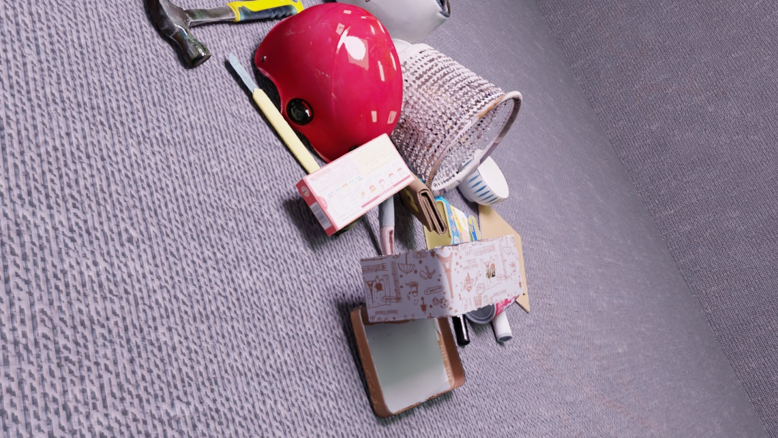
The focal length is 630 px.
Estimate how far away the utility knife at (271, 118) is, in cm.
83.1
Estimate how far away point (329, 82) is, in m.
0.825
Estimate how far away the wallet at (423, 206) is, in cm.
95.0
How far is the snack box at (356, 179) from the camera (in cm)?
80.6
